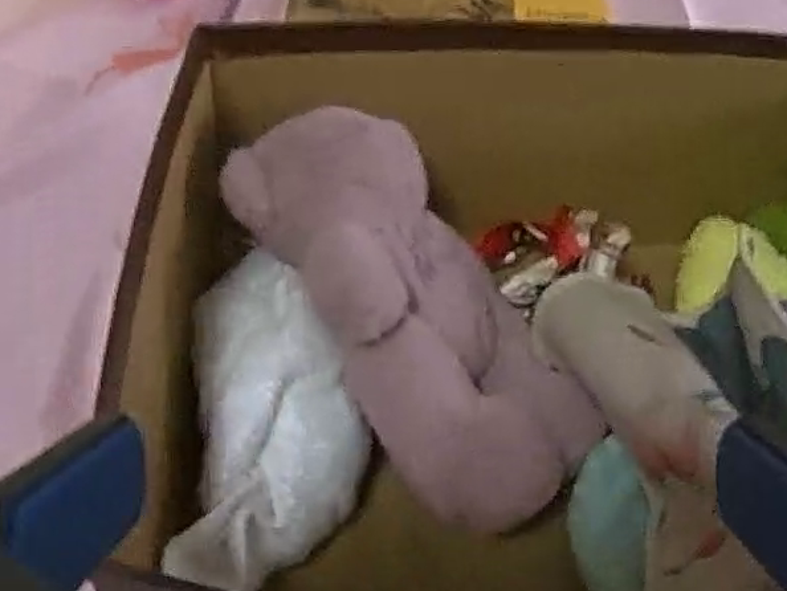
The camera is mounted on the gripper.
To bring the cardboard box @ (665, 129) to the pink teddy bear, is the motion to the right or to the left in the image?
left
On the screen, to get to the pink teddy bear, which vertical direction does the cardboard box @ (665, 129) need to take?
down
